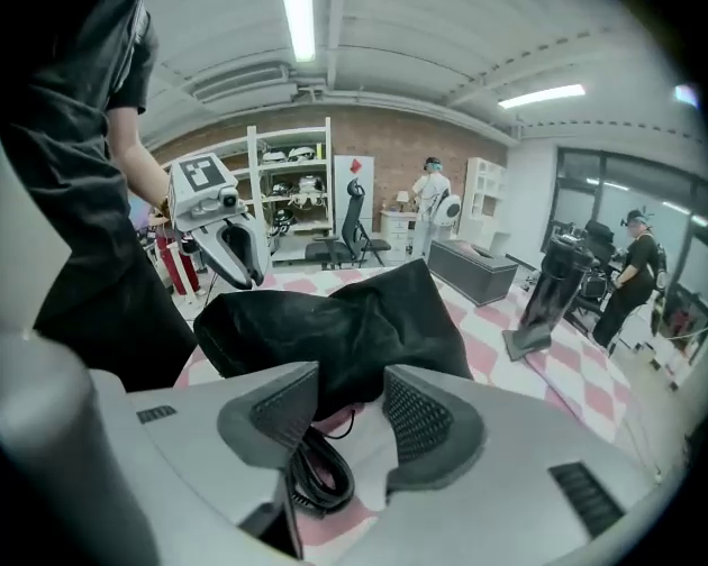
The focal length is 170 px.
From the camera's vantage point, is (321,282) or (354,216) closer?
(321,282)

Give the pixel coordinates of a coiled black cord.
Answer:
(319, 473)

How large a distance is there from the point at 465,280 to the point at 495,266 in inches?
3.01

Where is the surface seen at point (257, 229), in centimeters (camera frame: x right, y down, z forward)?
(-13.7, -7.6, 21.7)

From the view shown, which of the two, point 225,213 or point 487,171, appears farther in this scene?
point 487,171

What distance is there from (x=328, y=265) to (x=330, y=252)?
1.169 feet

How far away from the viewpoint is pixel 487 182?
2.577 meters

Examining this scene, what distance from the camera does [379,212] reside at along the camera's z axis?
293.3 centimetres

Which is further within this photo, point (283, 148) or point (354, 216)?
point (283, 148)

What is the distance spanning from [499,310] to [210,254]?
526mm

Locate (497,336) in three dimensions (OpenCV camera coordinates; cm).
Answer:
(26.2, 9.8, 25.1)

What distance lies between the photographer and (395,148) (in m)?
2.451

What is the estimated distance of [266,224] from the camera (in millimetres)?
2215

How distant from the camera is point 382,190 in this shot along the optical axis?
9.079 feet

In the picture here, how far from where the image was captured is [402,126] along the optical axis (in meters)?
2.266

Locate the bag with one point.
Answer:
(341, 322)

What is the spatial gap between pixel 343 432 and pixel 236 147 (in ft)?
10.449

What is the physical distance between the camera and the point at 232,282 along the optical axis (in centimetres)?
17.0

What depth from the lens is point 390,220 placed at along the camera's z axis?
2530mm
